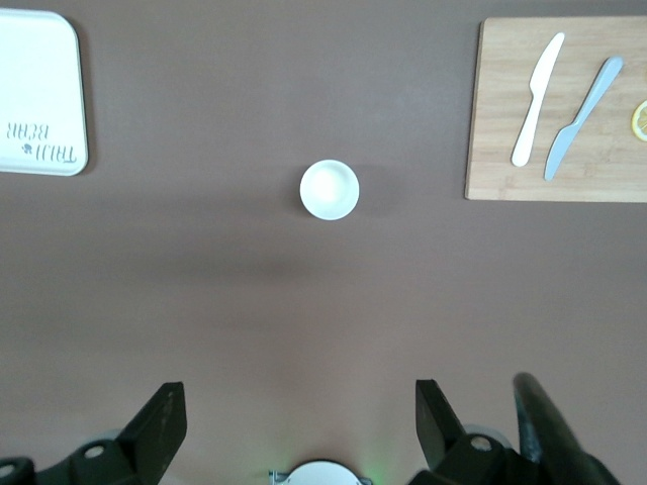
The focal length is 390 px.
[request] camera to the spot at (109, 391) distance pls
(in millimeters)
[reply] 683
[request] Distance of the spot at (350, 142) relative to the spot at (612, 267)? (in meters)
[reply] 0.444
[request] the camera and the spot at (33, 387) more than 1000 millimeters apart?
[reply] no
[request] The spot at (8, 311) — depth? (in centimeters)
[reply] 65.3
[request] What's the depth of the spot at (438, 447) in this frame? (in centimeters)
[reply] 11.9
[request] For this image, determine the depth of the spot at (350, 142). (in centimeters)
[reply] 56.6
